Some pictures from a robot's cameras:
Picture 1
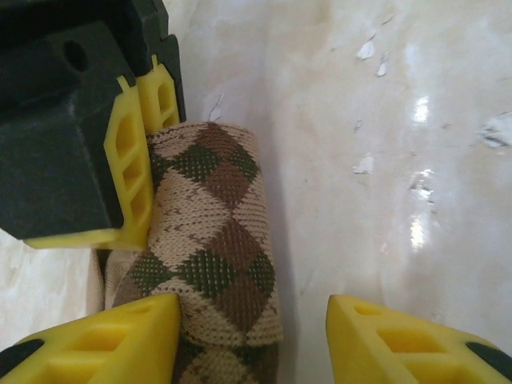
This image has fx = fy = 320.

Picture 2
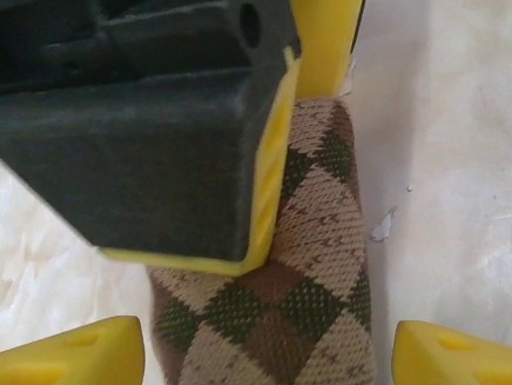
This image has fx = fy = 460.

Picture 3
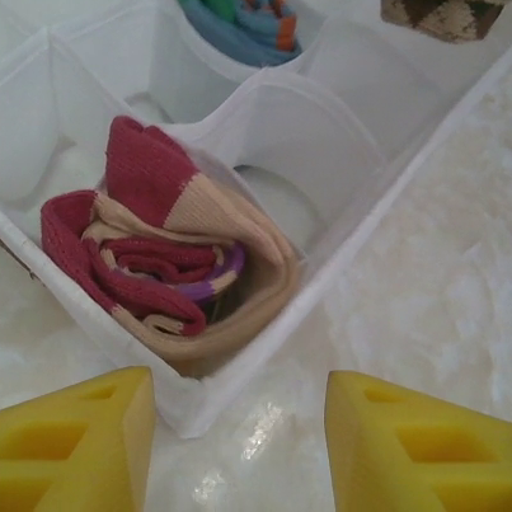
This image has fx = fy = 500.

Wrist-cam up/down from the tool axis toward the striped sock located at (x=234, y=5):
up
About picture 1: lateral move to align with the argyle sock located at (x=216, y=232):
left: 1.1 cm
